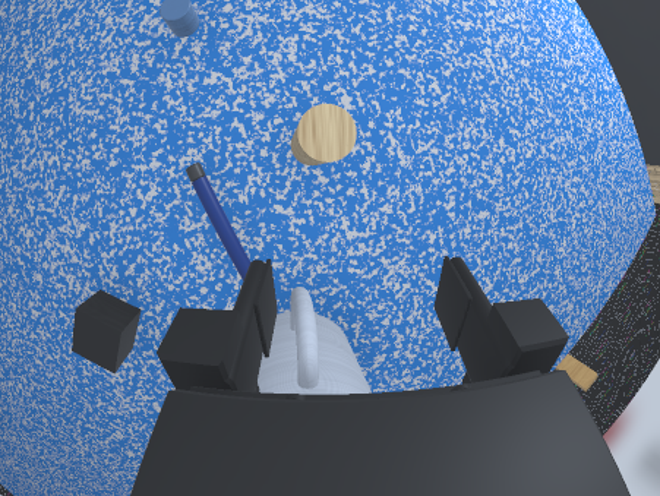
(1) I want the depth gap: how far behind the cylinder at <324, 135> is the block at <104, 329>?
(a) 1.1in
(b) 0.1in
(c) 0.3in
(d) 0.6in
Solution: a
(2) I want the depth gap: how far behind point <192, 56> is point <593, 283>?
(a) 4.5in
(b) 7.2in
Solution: a
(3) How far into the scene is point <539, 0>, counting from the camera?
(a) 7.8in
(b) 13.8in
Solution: a
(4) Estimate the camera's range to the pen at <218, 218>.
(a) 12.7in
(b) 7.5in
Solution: b
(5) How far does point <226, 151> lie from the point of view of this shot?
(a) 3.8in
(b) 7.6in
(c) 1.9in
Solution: b
